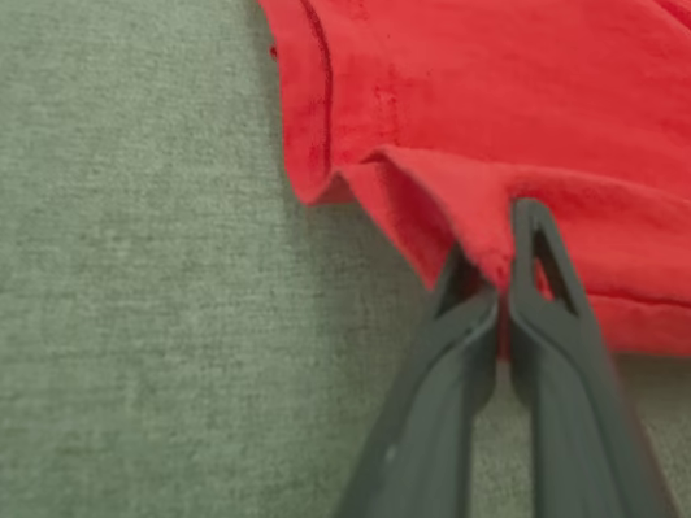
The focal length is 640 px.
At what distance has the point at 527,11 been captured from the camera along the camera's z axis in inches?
8.14

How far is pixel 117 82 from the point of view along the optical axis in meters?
0.176

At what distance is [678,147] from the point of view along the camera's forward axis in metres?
0.187

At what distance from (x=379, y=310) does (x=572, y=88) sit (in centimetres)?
10.6

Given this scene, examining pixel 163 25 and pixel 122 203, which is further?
pixel 163 25

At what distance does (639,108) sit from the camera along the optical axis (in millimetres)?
192

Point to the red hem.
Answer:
(495, 214)

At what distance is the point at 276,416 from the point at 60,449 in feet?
0.115

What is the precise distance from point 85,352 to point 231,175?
5.2 cm

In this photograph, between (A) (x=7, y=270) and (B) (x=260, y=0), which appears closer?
(A) (x=7, y=270)

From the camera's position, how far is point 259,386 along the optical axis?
0.129 meters

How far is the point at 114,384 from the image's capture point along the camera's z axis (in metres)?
0.127

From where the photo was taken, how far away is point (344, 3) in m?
0.198

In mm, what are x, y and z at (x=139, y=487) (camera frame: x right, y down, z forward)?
(-34, 38, 118)

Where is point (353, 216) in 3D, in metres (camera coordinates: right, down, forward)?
(0.002, -0.011, 0.156)

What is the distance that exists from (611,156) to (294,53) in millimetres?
98

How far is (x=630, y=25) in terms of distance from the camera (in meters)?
0.205
